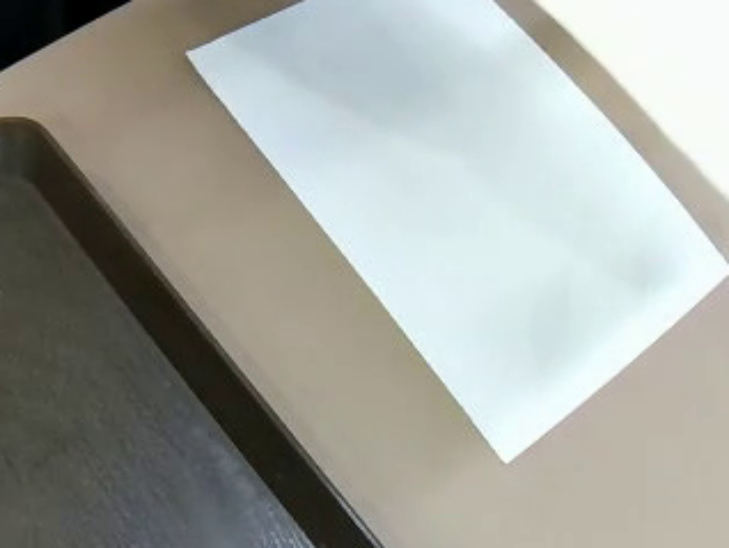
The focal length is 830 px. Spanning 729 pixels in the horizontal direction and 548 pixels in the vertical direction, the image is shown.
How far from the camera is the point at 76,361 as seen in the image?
38.6cm

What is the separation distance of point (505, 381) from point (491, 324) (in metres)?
0.035

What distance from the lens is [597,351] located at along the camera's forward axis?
49.3 cm

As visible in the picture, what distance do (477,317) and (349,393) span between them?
94mm

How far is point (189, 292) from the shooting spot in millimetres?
425

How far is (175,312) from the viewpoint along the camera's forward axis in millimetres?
401

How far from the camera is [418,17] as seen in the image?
57.1 cm

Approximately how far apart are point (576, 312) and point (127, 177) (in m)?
0.277

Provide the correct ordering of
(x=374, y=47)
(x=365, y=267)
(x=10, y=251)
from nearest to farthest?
(x=10, y=251) < (x=365, y=267) < (x=374, y=47)

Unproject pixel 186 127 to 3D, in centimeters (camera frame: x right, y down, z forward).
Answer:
(-10.1, -8.6, 46.9)

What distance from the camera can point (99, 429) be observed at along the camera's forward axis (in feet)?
1.225

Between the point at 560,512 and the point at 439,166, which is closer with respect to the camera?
the point at 560,512

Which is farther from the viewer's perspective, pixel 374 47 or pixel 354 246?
pixel 374 47

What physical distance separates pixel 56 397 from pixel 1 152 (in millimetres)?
145

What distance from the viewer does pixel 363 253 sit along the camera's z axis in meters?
0.468

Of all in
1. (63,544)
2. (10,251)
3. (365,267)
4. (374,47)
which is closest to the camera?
(63,544)

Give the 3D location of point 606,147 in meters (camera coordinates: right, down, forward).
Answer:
(0.173, -0.091, 0.576)

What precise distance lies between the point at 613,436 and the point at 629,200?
173 millimetres

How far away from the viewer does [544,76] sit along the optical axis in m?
0.586

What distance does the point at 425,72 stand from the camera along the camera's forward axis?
54.9 cm

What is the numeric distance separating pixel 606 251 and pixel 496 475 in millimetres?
178

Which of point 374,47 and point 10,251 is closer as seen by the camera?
point 10,251

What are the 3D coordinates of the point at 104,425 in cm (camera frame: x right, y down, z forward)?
(-12.3, 7.1, 37.6)
